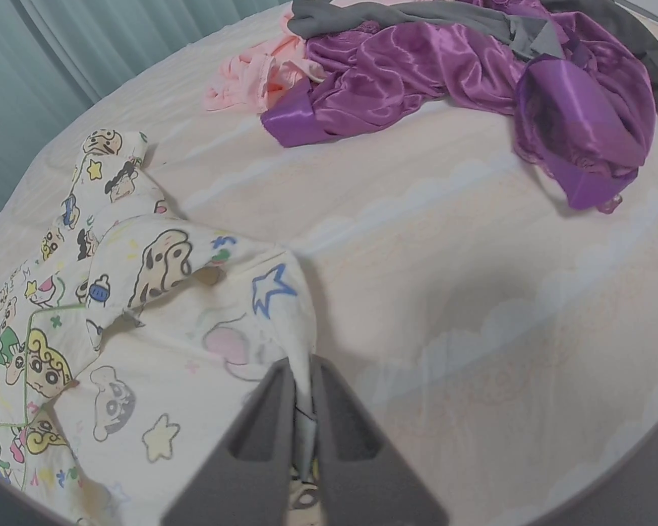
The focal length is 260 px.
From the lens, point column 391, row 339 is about 0.110 m away.
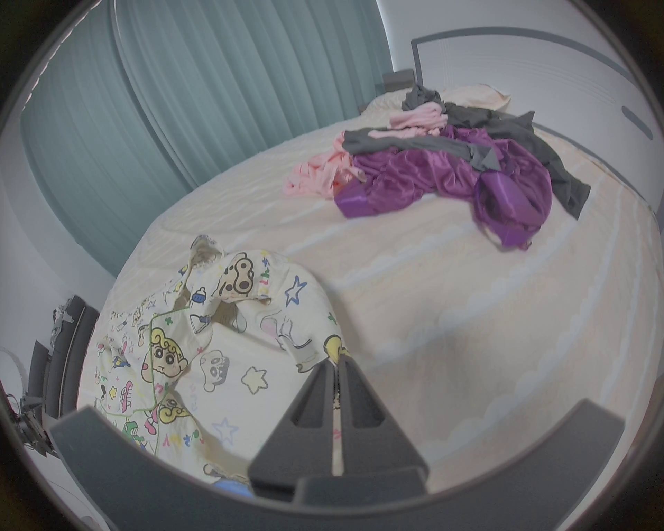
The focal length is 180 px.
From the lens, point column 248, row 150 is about 1.086 m away.
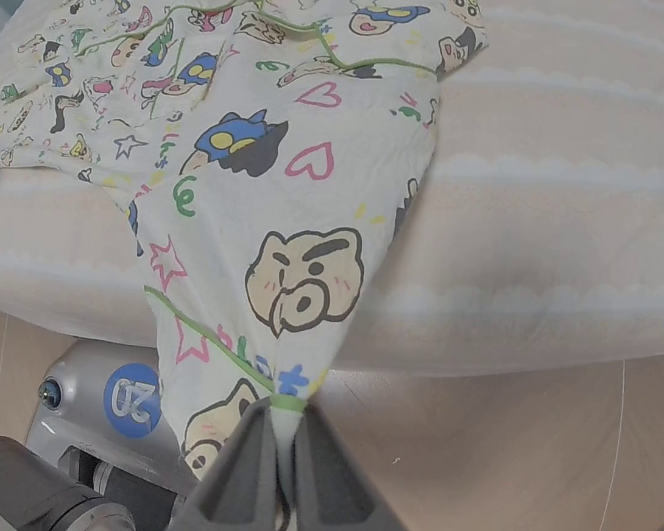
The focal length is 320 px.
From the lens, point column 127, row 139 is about 0.185 m away.
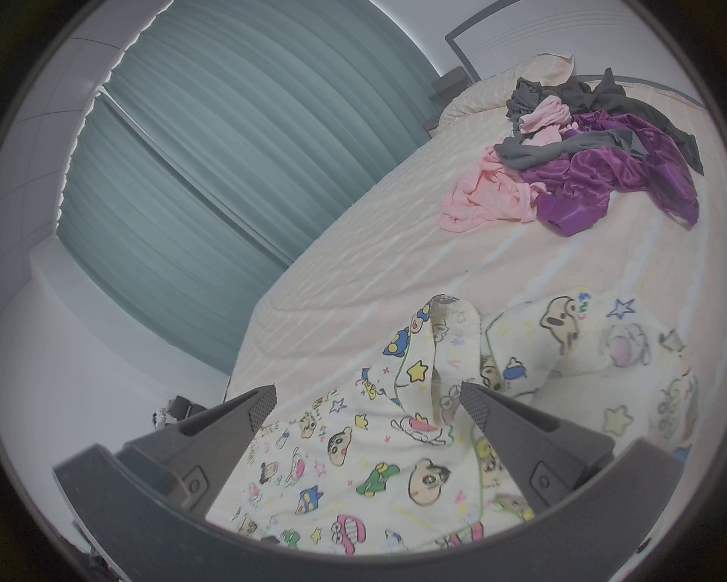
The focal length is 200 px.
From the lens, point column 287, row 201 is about 1.188 m away.
